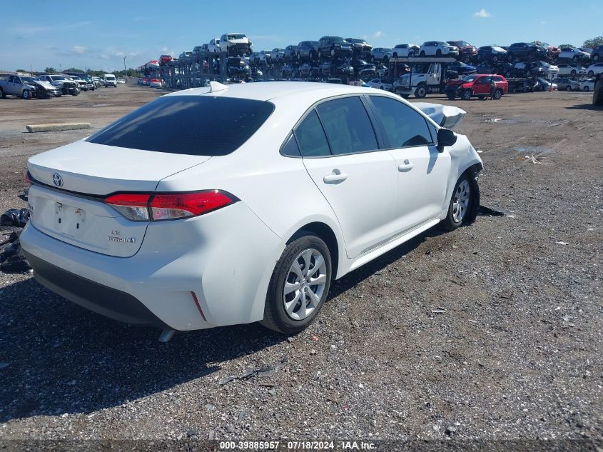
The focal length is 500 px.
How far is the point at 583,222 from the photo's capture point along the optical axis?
252 inches

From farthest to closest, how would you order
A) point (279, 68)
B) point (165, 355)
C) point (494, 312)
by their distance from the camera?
point (279, 68), point (494, 312), point (165, 355)

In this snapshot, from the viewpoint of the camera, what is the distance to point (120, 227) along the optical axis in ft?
9.37

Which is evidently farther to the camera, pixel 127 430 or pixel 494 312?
pixel 494 312

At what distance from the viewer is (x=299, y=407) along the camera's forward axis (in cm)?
288

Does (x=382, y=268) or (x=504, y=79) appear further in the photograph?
(x=504, y=79)

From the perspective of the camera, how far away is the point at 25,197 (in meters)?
6.97

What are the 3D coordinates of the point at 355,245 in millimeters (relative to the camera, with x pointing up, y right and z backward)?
(-155, 430, -4016)

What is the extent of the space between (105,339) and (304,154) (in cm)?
192

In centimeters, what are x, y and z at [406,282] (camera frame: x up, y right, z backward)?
(-52, 97, -460)

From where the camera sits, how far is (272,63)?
173 feet

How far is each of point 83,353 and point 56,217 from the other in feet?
3.03

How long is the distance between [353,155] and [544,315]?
1.98m

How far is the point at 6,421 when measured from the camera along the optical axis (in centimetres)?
271

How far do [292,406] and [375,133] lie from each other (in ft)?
8.08

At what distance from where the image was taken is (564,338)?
3.62 meters

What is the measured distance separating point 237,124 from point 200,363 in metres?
1.64

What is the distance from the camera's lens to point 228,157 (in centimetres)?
314

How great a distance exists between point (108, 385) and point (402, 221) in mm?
2832

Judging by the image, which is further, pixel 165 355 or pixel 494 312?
pixel 494 312

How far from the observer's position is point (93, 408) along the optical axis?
2.84 meters

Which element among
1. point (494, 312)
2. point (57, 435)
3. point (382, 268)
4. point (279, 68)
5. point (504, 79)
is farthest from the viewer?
point (279, 68)

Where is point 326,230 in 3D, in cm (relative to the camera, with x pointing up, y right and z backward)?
(-3, 19, -371)
